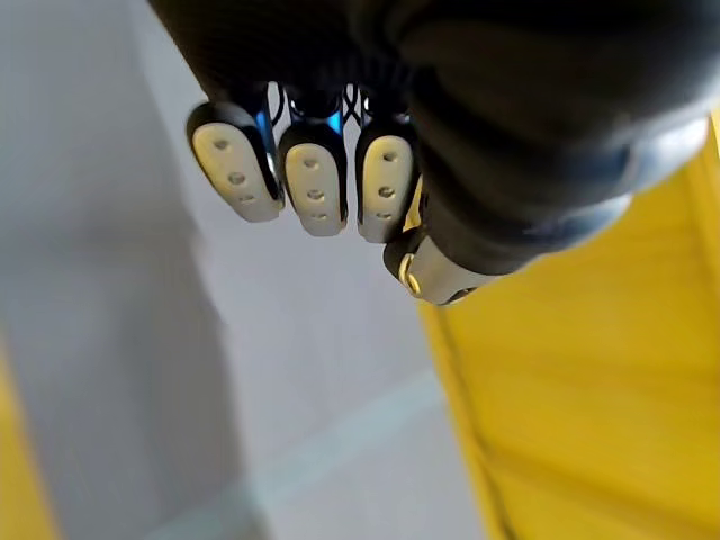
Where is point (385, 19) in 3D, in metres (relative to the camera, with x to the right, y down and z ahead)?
(0.002, -0.042, 0.055)

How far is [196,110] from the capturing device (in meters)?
0.089

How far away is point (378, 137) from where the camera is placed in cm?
8.8

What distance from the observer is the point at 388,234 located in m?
0.115

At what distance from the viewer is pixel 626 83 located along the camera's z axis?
1.65 inches

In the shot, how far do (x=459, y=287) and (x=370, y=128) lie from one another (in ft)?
0.155

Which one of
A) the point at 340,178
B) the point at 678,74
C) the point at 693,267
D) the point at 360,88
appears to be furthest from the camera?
the point at 693,267

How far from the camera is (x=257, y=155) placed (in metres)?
0.100

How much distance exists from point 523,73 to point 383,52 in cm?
2.7

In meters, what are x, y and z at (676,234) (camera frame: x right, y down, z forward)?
(0.164, -0.024, 0.182)

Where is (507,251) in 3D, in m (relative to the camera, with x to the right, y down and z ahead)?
(0.027, -0.006, 0.067)

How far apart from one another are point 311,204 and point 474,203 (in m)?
0.064

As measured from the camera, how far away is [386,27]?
56 mm

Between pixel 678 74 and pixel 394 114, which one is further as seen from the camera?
pixel 394 114

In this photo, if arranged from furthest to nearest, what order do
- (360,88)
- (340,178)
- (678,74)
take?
(340,178) > (360,88) > (678,74)

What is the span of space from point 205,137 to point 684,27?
0.096m

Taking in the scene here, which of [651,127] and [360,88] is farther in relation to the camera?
[360,88]

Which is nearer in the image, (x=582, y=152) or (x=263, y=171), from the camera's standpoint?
(x=582, y=152)

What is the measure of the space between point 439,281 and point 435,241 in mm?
13

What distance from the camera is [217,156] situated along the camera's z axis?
9.5 centimetres

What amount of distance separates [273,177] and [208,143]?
2.1 centimetres

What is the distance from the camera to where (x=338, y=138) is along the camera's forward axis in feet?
0.303

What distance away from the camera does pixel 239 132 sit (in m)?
0.092
